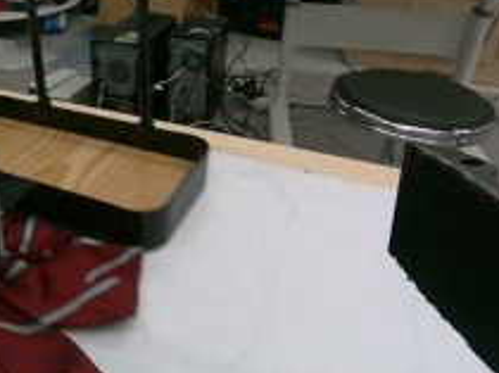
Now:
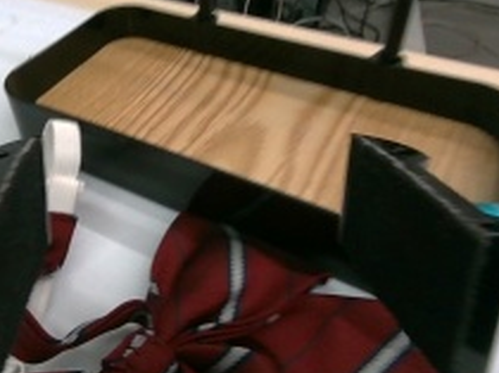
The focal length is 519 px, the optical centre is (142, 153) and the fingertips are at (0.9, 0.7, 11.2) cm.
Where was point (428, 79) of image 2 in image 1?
[167, 134]
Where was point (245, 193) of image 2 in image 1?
[49, 197]
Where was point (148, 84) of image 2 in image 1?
[3, 143]
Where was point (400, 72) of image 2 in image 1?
[153, 131]
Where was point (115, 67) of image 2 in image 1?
out of view
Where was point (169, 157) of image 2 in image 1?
[10, 180]
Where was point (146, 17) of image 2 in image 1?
[5, 103]
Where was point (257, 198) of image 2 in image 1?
[57, 197]
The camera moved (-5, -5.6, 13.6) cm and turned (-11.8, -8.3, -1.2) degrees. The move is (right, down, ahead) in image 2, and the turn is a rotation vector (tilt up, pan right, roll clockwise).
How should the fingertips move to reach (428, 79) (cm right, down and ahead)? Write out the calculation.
Same point in image 1: (167, 134)
Lens distortion: small
Without the rotation = (167, 134) rotated by (11.8, 8.3, 1.2) degrees = (247, 24)
Disparity in x = 247 − 428 = -181 px
Pixels from centre = 247 − 142 = 105 px
Depth = (focal length × move right − pixels from centre × move ahead) / disparity = (519 × (-5) − 105 × 13.6) / (-181) = (-2595 − 1428) / (-181) = -4023 / (-181) = 22.2 cm
Right of the camera = (x − centre x) × depth / focal length = (428 − 142) × 22.2 / 519 = 12.2 cm
Down from the camera = (y − centre y) × depth / focal length = (79 − 153) × 22.2 / 519 = -3.2 cm
Offset = (right, down, depth) − fingertips = (12.2, -3.2, 22.2) − (0.9, 0.7, 11.2) = (11.3, -3.9, 11.0) cm
Between the fingers? no
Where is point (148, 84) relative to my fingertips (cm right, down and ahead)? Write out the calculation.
Same point in image 1: (3, 143)
Lens distortion: small
Without the rotation = (3, 143) rotated by (11.8, 8.3, 1.2) degrees = (80, 34)
Disparity in x = 80 − 148 = -68 px
Pixels from centre = 80 − 142 = -62 px
Depth = (focal length × move right − pixels from centre × move ahead) / disparity = (519 × (-5) − (-62) × 13.6) / (-68) = (-2595 − (-843.2)) / (-68) = -1751.8 / (-68) = 25.8 cm
Right of the camera = (x − centre x) × depth / focal length = (148 − 142) × 25.8 / 519 = 0.3 cm
Down from the camera = (y − centre y) × depth / focal length = (84 − 153) × 25.8 / 519 = -3.4 cm
Offset = (right, down, depth) − fingertips = (0.3, -3.4, 25.8) − (0.9, 0.7, 11.2) = (-0.6, -4.1, 14.6) cm
Between the fingers? no
